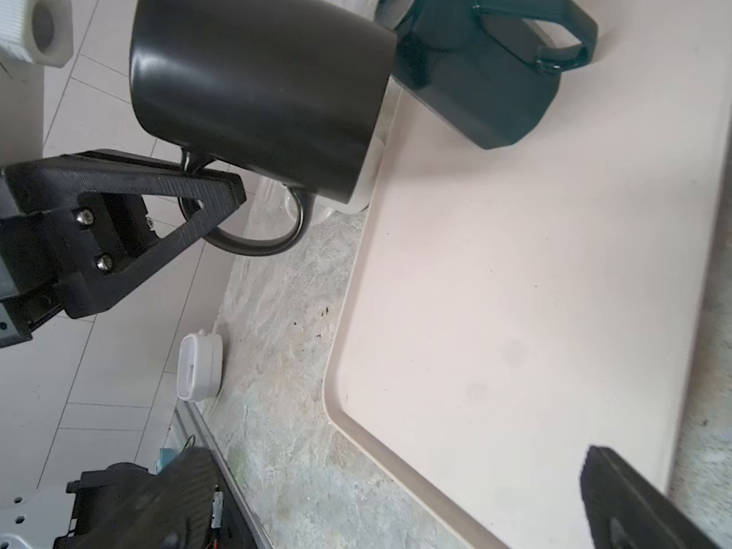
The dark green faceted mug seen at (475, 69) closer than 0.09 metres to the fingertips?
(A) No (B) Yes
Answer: (A) No
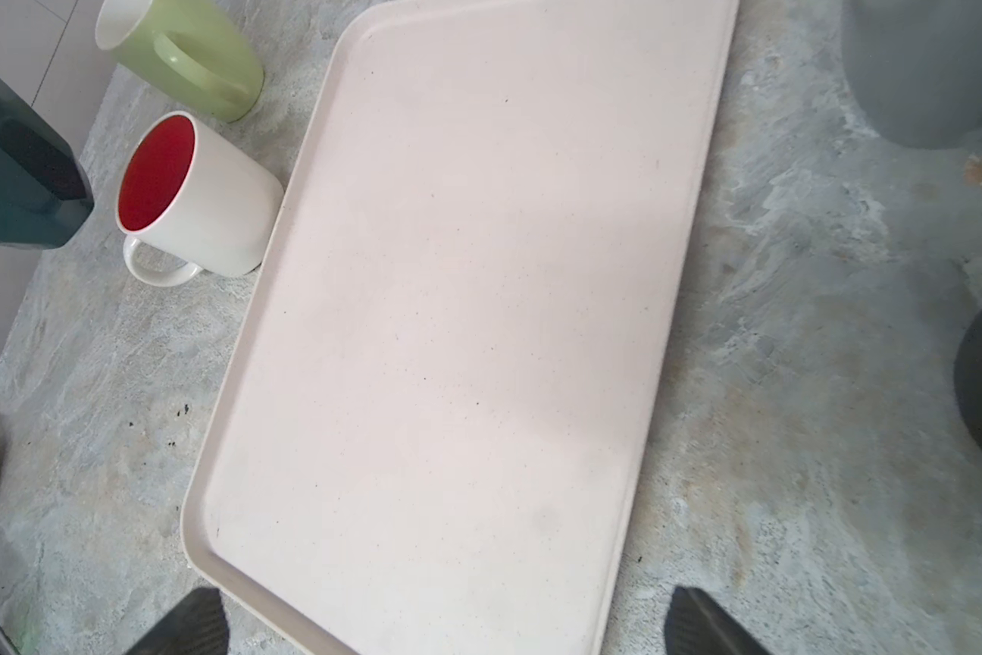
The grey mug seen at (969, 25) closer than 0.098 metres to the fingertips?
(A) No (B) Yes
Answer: (A) No
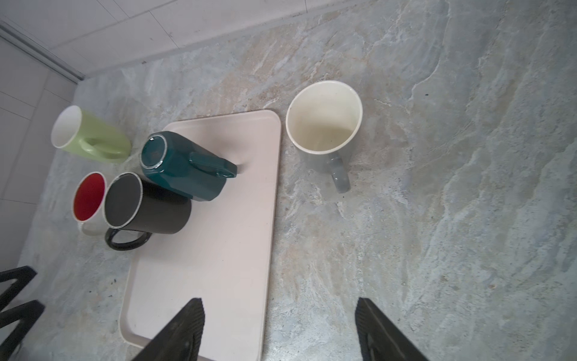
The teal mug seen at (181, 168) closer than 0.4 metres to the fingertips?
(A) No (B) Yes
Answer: (B) Yes
